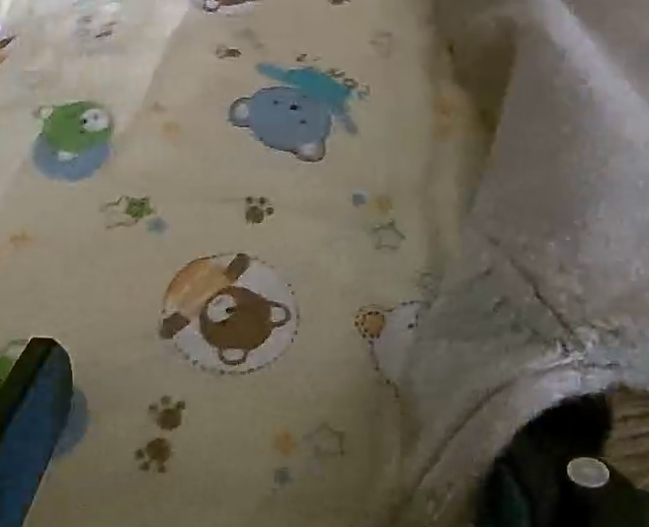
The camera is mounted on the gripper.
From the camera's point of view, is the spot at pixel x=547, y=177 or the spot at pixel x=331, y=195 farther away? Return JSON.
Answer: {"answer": "spot at pixel x=331, y=195"}
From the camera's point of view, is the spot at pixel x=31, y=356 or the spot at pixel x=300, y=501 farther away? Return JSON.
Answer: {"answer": "spot at pixel x=300, y=501"}
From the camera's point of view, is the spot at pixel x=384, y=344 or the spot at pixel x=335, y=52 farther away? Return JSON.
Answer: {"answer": "spot at pixel x=335, y=52"}
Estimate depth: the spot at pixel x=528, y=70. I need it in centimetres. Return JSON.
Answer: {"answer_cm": 14.7}
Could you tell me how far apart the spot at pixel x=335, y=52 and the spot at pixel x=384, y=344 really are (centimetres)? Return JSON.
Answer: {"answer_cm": 9.1}
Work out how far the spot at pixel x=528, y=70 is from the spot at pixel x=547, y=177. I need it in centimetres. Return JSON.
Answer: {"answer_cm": 3.4}
